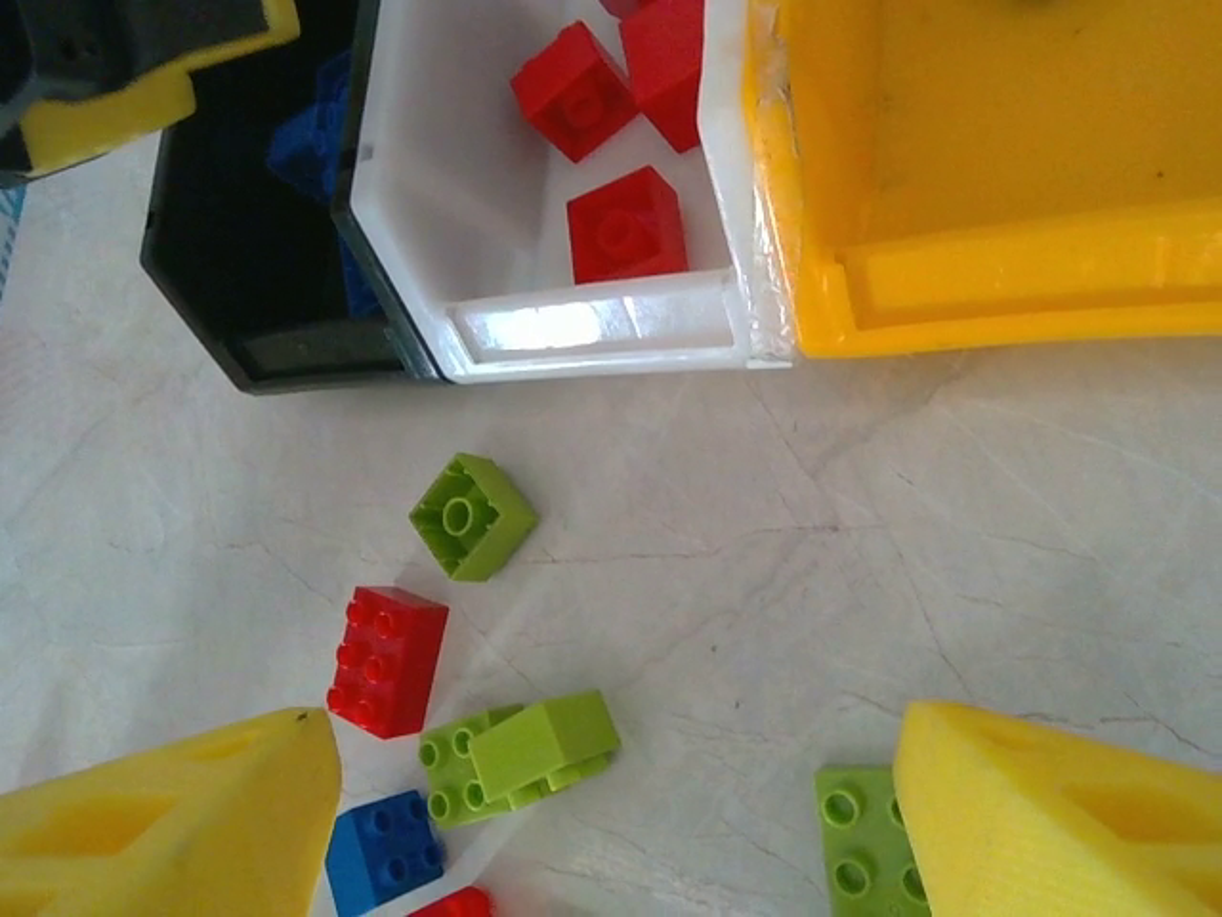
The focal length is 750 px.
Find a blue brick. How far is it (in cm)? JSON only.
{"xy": [384, 854], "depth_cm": 24.8}
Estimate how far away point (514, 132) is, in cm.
26.5
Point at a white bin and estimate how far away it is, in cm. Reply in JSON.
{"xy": [461, 191], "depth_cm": 24.3}
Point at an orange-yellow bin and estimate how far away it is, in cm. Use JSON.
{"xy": [990, 170], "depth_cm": 19.9}
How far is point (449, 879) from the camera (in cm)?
26.2
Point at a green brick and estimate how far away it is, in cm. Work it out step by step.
Location: (472, 516)
Endpoints: (433, 481), (509, 557)
Apparent size = √((509 - 433)² + (557 - 481)²) = 107 px
Physical size ≈ 3.7 cm
Depth = focal length × physical size / apparent size = 750 × 3.7 / 107 = 25.9 cm
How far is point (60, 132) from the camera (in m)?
0.236
